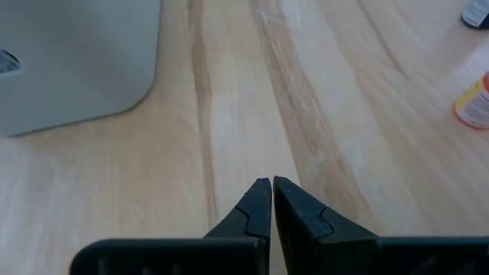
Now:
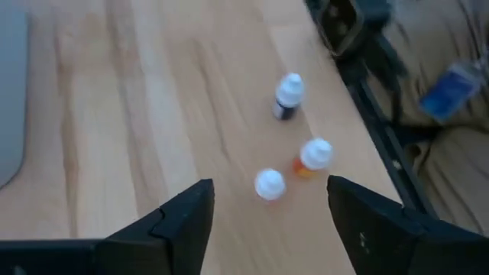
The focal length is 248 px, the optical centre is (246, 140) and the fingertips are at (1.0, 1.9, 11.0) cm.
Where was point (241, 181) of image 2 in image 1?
[429, 101]
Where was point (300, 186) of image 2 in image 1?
out of view
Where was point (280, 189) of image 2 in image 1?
out of view
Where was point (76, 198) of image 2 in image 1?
[209, 122]
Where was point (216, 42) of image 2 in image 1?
out of view
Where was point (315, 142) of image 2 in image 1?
out of view
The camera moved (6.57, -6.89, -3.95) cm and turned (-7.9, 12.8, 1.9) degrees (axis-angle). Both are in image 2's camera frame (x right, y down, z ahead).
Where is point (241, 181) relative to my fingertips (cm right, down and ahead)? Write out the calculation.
Match in image 1: (429, 101)
Lens distortion: small
Without the rotation = (429, 101) rotated by (7.9, -12.8, -1.9) degrees = (357, 67)
Disparity in x = 357 − 241 = 116 px
Pixels from centre = 357 − 246 = 111 px
Depth = (focal length × move right − pixels from centre × move ahead) ÷ disparity = (248 × 6.57 − 111 × (-3.95)) ÷ 116 = (1629.36 − (-438.45)) ÷ 116 = 2067.81 ÷ 116 = 17.8 cm
Right of the camera = (x − centre x) × depth ÷ focal length = (241 − 246) × 17.8 ÷ 248 = -0.4 cm
Down from the camera = (y − centre y) × depth ÷ focal length = (181 − 140) × 17.8 ÷ 248 = 2.9 cm
Offset = (right, down, depth) − fingertips = (-0.4, 2.9, 17.8) − (1.0, 1.9, 11.0) = (-1.4, 1.0, 6.8) cm
Is that point where the fingertips would close? no
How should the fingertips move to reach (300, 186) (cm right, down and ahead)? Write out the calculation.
Match in image 1: out of view, so can't triangulate
Estimated depth ≈ 17.5 cm
Right of the camera = (x − centre x) × depth ÷ focal length = (300 − 246) × 17.5 ÷ 248 = 3.8 cm
Down from the camera = (y − centre y) × depth ÷ focal length = (186 − 140) × 17.5 ÷ 248 = 3.2 cm
Offset = (right, down, depth) − fingertips = (3.8, 3.2, 17.5) − (1.0, 1.9, 11.0) = (2.8, 1.3, 6.5) cm
Is that point where the fingertips would close? no
